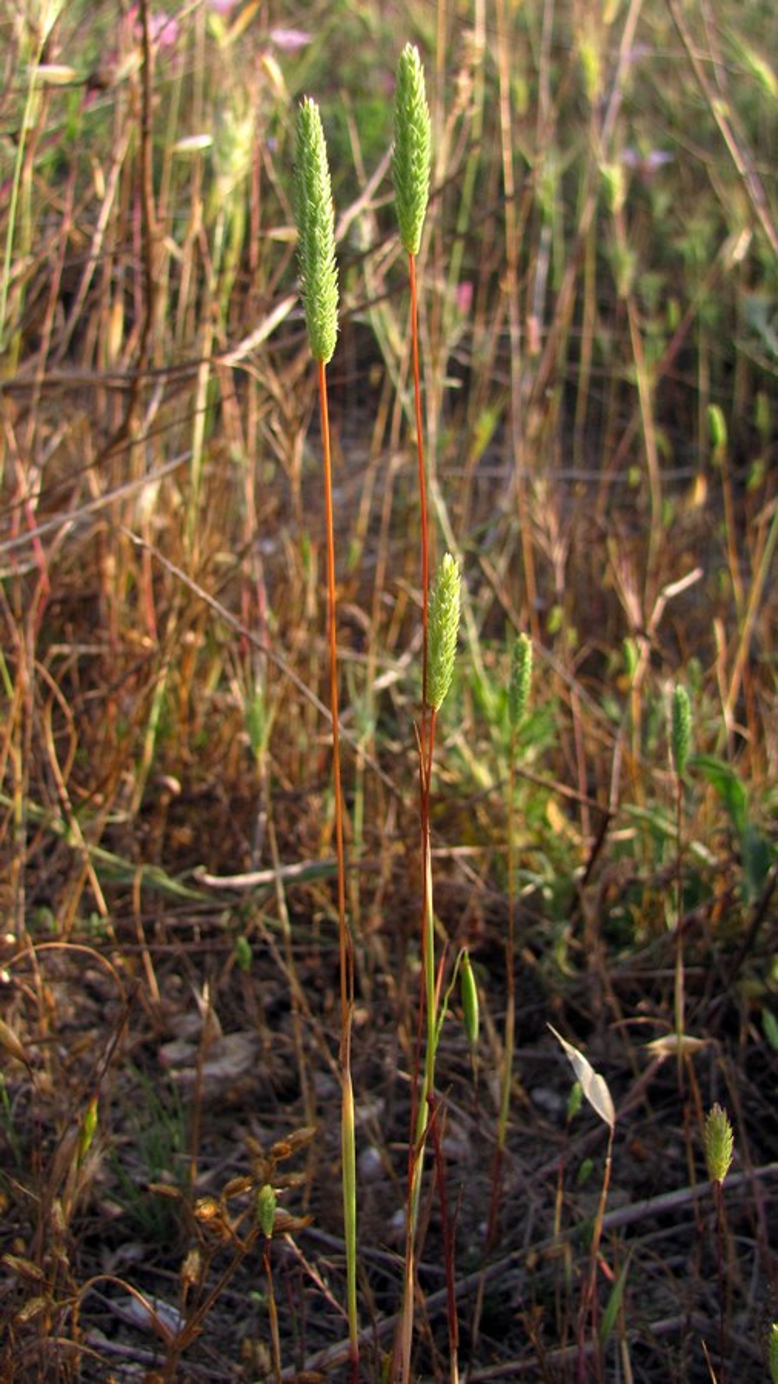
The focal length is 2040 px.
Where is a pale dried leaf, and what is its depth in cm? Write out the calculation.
Position in the image: (589, 1081)
Endpoints: (549, 1024), (614, 1124)
Apparent span = sqrt((614 - 549)^2 + (1124 - 1024)^2) = 119 px
True span ≈ 2.2 cm
Depth = focal length * true span / apparent span = 2040 * 2.2 / 119 = 37.7 cm
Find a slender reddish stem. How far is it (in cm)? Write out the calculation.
Position in the image: (337, 718)
Endpoints: (319, 362), (343, 1063)
Apparent span = sqrt((343 - 319)^2 + (1063 - 362)^2) = 701 px
True span ≈ 11.7 cm
Depth = focal length * true span / apparent span = 2040 * 11.7 / 701 = 34.0 cm
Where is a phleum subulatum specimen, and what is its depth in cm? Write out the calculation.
Position in the image: (511, 1003)
Endpoints: (492, 1243), (520, 634)
Apparent span = sqrt((520 - 492)^2 + (1243 - 634)^2) = 610 px
True span ≈ 11.6 cm
Depth = focal length * true span / apparent span = 2040 * 11.6 / 610 = 38.8 cm
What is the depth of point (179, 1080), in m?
0.495
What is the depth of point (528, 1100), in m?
0.495
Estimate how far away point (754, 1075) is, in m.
0.504
